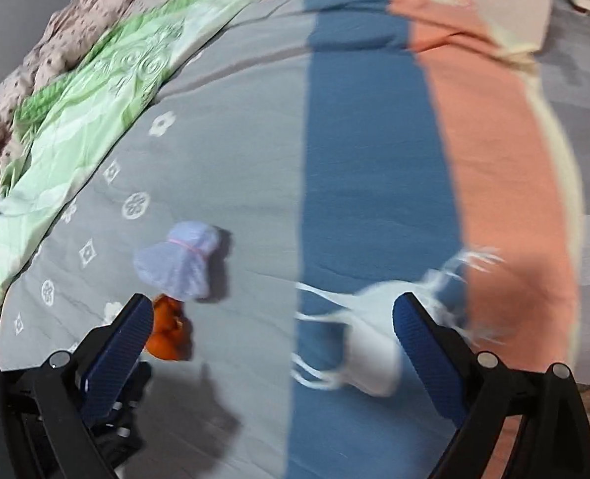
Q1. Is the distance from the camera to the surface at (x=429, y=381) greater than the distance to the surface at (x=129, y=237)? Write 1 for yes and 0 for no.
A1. 0

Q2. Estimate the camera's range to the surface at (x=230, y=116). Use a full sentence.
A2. The surface at (x=230, y=116) sits 34.0cm from the camera.

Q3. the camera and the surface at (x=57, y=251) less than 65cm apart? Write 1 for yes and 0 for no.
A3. 1

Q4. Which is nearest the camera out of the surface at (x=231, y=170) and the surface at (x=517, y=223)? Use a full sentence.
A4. Between the surface at (x=231, y=170) and the surface at (x=517, y=223), the one closer to the camera is the surface at (x=517, y=223).

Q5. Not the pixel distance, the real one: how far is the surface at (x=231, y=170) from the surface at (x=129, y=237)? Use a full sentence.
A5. The surface at (x=231, y=170) and the surface at (x=129, y=237) sit about 15.7cm from each other.

